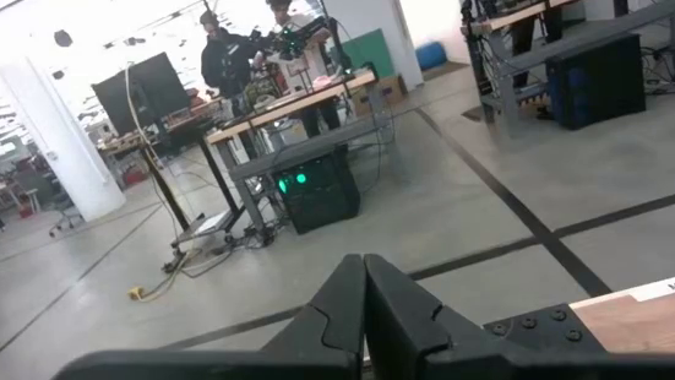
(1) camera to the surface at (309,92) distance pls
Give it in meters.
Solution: 2.735
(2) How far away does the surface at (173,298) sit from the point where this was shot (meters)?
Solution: 2.653
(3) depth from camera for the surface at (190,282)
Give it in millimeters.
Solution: 2786
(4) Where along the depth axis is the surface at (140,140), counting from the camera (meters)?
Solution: 2.831
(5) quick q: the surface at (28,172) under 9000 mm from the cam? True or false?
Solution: True.
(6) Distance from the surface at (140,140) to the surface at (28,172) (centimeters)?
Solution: 387.1
